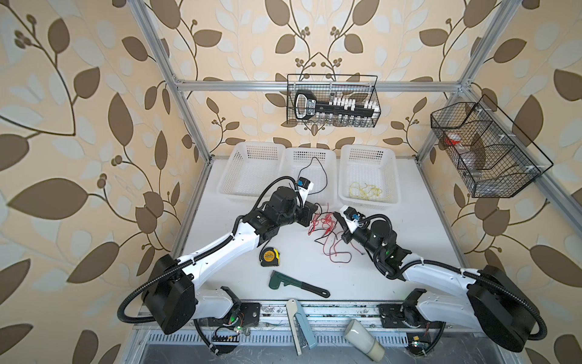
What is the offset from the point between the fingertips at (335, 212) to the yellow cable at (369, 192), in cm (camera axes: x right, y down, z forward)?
20.3, -5.9, 25.5
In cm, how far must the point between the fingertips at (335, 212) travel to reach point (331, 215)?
2.2
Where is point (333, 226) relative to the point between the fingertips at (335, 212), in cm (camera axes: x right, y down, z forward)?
0.4, 6.4, 7.0
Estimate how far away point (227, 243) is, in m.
0.502
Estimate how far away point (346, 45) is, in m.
0.827
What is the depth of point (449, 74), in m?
0.907
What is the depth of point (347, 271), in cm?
85.3
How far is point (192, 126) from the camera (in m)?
1.081
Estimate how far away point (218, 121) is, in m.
1.087
